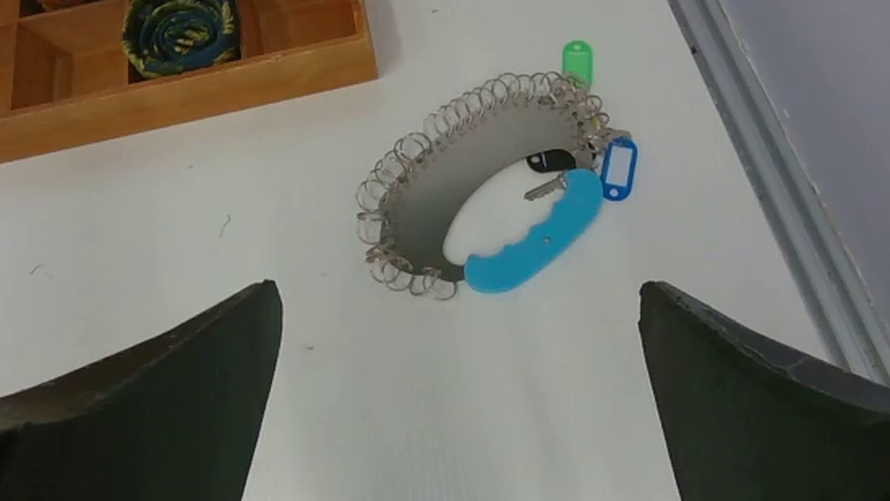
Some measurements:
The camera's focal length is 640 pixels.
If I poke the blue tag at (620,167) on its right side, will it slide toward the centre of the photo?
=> yes
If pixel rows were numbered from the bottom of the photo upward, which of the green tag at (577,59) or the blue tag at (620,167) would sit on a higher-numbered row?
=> the green tag
